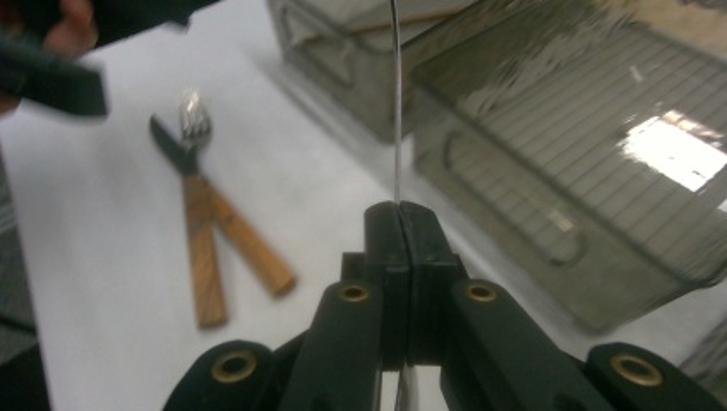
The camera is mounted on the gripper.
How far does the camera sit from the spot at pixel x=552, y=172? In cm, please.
~24.3 cm.
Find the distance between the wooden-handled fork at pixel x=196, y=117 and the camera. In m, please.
~0.299 m.
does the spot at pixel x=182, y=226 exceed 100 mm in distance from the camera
Yes.
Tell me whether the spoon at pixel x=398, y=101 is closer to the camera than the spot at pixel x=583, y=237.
No.
